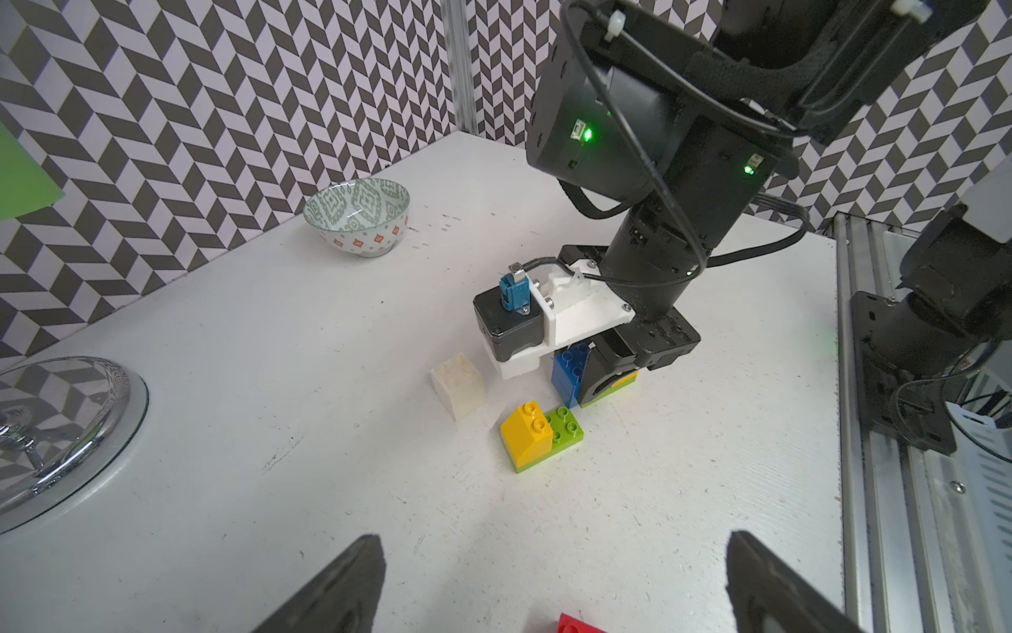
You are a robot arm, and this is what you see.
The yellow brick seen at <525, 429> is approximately 3.7cm in width.
